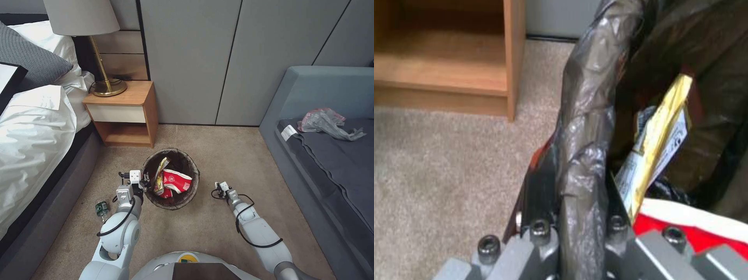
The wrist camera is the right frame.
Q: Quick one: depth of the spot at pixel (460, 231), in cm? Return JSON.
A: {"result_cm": 50}
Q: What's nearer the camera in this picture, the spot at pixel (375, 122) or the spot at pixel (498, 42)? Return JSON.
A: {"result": "spot at pixel (375, 122)"}
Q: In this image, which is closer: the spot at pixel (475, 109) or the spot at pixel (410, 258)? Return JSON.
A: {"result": "spot at pixel (410, 258)"}
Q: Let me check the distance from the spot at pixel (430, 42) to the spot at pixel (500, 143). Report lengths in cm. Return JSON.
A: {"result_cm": 33}
